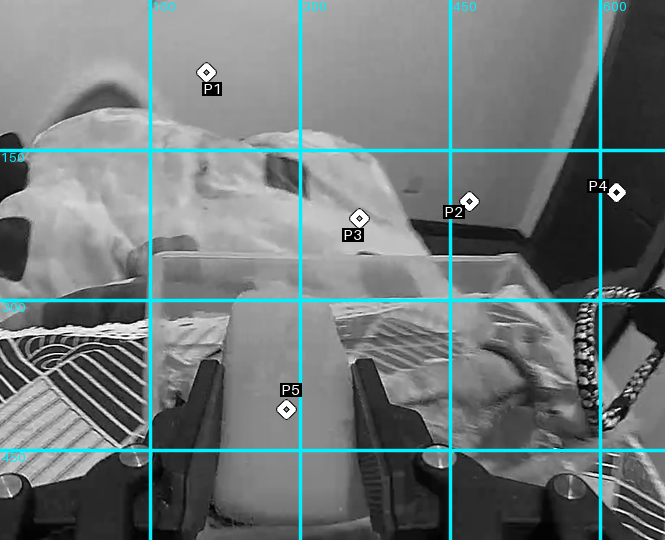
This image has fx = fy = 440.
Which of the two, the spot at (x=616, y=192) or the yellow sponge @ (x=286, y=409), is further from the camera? The spot at (x=616, y=192) is the more distant one.
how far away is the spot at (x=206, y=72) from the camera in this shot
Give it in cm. Roughly 129 centimeters from the viewpoint.
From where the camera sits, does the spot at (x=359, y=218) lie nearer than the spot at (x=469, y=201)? Yes
